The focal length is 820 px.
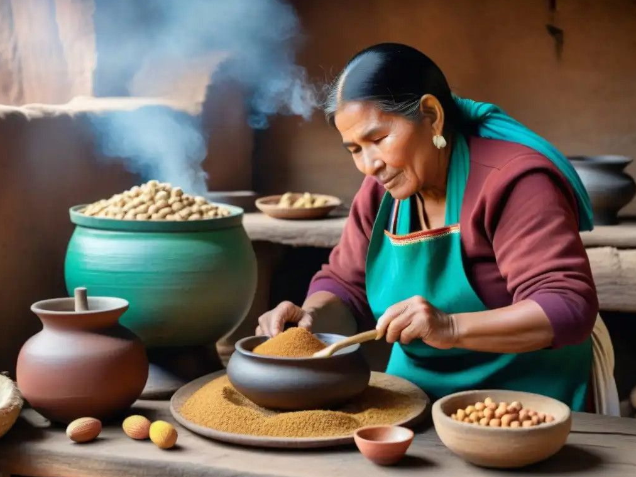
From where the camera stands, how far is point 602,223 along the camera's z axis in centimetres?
371

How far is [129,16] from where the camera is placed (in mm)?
3861

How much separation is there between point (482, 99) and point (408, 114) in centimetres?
268

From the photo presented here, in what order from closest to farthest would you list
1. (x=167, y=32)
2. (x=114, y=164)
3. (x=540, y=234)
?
(x=540, y=234) → (x=114, y=164) → (x=167, y=32)

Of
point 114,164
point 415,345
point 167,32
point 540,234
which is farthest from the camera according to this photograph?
point 167,32

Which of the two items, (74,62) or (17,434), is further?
(74,62)

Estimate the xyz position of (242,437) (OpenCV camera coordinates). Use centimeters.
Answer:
(-14, 38, 156)

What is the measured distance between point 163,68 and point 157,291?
2078 millimetres

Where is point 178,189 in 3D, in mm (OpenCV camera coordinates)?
(-376, -132, 2221)

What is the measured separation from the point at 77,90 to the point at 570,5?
8.19 ft

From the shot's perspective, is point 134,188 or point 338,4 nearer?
point 134,188

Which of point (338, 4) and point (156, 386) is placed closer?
point (156, 386)

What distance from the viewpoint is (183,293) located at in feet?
6.73

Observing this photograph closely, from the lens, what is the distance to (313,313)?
204cm

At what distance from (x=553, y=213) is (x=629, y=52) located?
2838mm

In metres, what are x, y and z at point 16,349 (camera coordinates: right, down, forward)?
(-0.85, 0.31, 2.30)

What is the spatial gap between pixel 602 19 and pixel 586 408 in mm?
2747

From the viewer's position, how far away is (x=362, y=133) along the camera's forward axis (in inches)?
70.5

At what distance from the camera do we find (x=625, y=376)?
164 inches

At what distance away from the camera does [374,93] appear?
5.82 feet

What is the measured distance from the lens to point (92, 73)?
12.3ft

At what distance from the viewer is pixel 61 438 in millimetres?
1678

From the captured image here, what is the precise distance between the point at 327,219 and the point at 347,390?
7.45 ft
